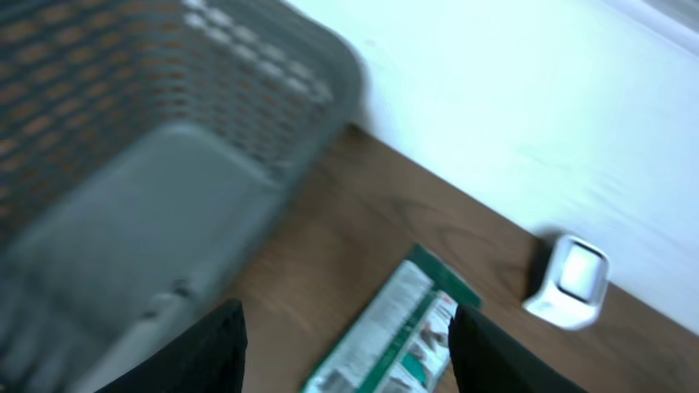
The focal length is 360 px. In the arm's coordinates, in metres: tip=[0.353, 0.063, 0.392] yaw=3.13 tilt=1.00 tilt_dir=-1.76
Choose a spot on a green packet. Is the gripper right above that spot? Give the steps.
Green packet: pixel (387, 358)
Going straight down, the gripper lands at: (260, 381)
Offset right in the image ≈ 0.155 m
Offset up in the image ≈ 0.030 m
Image right, in the arm's axes = (cos(yaw), sin(yaw)) = (cos(3.13), sin(3.13)) = (-1.000, 0.012)
Image up, in the arm's axes = (-sin(yaw), cos(yaw)) = (-0.012, -1.000)
Move = offset right * image right + offset up * image up = 0.155 * (-1.000, 0.012) + 0.030 * (-0.012, -1.000) = (-0.155, -0.028) m
New position = tip + move = (0.353, 0.063) + (-0.155, -0.028) = (0.198, 0.035) m
Distance to move = sqrt((-0.155)^2 + (-0.028)^2) = 0.158 m
Lined up (within 0.02 m)? 0.158 >= 0.02, so no
